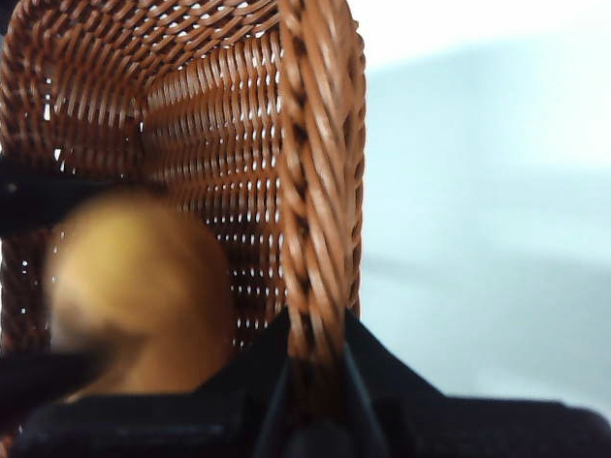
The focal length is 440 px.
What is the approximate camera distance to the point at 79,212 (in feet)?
0.731

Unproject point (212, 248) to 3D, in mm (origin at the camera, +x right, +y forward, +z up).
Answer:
(-41, 193, -9)

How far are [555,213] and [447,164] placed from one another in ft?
0.240

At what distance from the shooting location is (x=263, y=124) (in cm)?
20.3

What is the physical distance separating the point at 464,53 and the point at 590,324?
20.0 centimetres

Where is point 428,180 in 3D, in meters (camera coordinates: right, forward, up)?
(0.084, 0.296, 0.033)

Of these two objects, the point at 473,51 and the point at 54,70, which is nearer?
the point at 54,70

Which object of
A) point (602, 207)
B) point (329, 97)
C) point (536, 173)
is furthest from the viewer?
point (536, 173)

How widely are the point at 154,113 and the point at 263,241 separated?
0.110 m

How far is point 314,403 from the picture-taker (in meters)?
0.102

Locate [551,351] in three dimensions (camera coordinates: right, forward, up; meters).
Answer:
(0.131, 0.231, -0.065)

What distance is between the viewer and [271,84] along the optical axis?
0.199 m

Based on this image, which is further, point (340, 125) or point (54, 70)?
point (54, 70)

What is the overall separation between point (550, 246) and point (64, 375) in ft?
0.799

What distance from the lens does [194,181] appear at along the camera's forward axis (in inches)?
9.08

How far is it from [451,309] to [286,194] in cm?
19.3

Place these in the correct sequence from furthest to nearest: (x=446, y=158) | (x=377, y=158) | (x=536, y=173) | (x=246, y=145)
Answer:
(x=377, y=158) → (x=446, y=158) → (x=536, y=173) → (x=246, y=145)

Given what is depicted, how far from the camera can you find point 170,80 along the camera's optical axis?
0.792ft

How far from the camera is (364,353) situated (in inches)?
3.76

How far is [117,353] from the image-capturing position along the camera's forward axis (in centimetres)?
15.8

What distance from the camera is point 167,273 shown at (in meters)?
0.169

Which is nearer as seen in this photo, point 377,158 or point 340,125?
point 340,125

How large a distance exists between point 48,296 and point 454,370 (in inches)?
8.84
